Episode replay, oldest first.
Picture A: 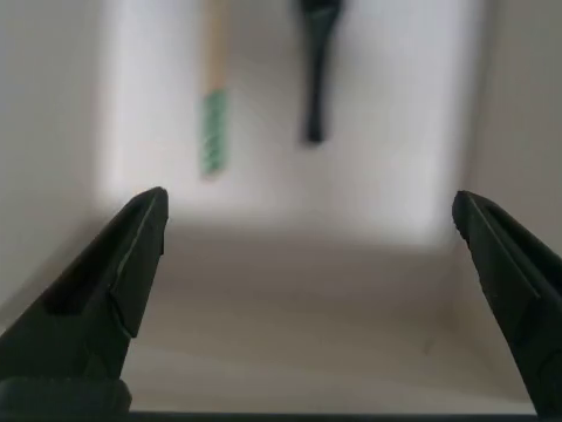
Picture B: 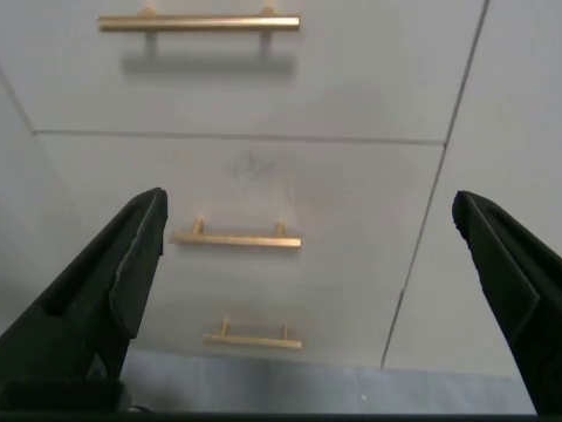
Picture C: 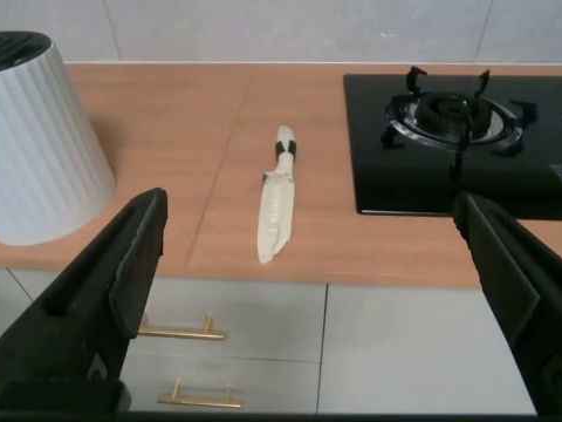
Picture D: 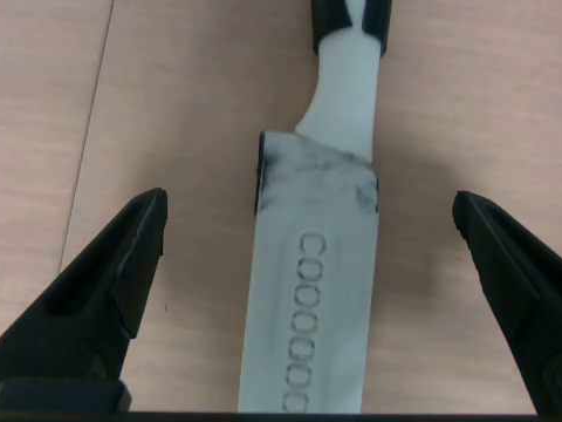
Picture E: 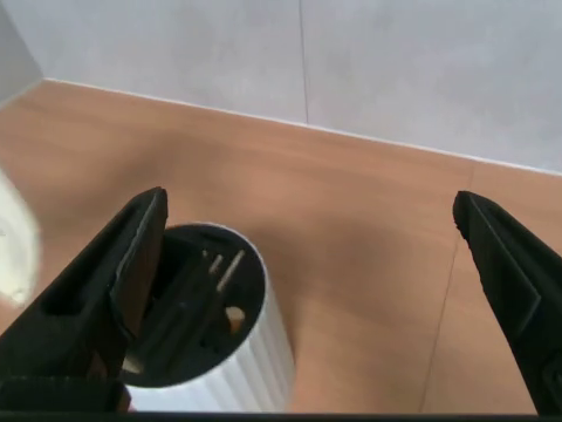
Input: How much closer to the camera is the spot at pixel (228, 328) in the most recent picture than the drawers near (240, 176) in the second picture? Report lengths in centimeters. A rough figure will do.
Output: 9 centimeters
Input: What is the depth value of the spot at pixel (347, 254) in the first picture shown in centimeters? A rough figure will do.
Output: ~36 centimeters
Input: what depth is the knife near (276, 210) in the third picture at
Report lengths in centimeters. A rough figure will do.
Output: ~47 centimeters
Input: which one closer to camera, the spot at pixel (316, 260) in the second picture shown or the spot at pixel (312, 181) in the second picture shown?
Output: the spot at pixel (312, 181) in the second picture shown
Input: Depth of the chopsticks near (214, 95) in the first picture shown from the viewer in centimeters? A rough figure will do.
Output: ~35 centimeters
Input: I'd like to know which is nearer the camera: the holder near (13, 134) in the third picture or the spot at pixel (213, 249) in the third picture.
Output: the holder near (13, 134) in the third picture
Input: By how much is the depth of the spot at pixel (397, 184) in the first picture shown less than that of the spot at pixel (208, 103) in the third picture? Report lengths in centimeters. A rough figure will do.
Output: 34 centimeters
